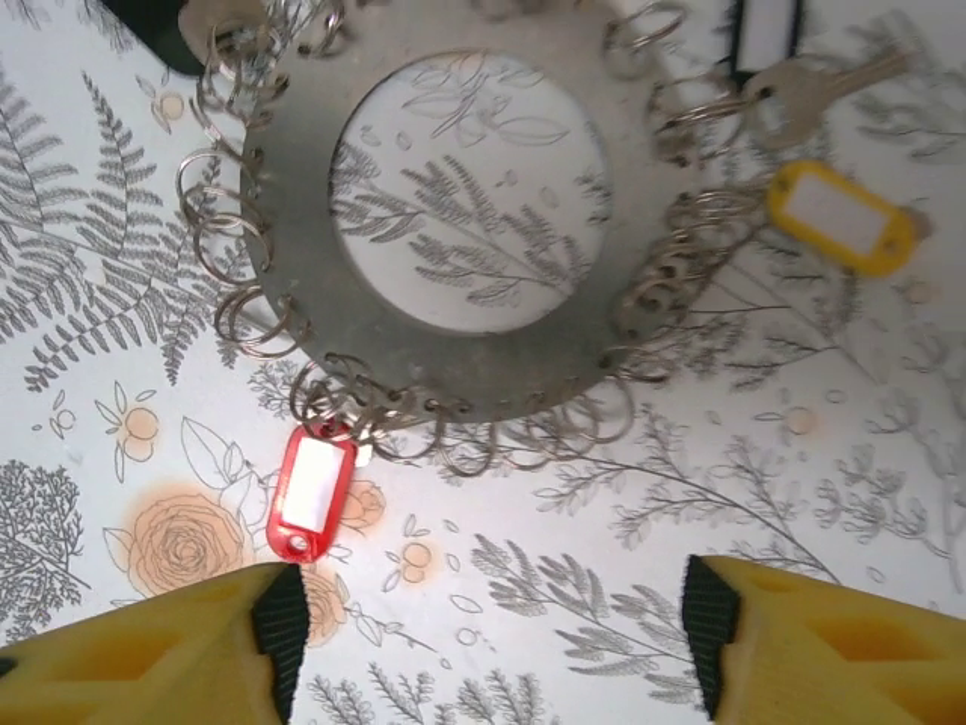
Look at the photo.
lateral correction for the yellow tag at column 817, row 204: right 10.1 cm
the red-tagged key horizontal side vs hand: left
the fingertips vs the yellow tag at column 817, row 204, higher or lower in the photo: lower
